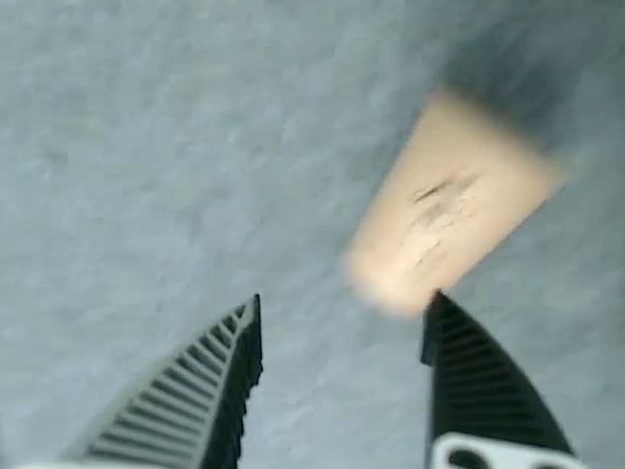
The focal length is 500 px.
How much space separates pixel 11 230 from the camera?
0.34m

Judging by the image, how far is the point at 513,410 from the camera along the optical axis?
0.09 meters

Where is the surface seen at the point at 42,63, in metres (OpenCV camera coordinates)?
(-0.165, -0.104, 0.306)

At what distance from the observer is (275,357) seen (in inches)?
11.61

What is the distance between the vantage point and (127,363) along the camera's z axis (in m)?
0.32

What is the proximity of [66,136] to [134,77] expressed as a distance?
0.06 metres

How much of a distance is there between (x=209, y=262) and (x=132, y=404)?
21.1cm

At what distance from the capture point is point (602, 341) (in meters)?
0.25

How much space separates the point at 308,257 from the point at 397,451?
118 mm

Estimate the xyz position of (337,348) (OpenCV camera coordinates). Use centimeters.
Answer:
(1.4, 6.4, 28.5)

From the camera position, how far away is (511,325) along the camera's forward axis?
0.26m

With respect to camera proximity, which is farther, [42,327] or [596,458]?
[42,327]

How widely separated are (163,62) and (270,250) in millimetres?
122

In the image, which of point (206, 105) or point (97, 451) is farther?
point (206, 105)

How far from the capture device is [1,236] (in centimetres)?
33.8

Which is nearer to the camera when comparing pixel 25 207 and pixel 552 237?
pixel 552 237

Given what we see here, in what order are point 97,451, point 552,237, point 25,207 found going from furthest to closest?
point 25,207
point 552,237
point 97,451

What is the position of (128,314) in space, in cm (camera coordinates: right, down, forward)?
(-11.6, 5.1, 31.8)

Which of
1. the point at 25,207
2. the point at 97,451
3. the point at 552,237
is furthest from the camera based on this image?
the point at 25,207

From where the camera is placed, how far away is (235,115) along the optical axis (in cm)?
27.6

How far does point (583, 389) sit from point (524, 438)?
20.8cm

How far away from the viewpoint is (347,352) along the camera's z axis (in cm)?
28.4

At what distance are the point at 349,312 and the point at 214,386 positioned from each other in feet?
0.62
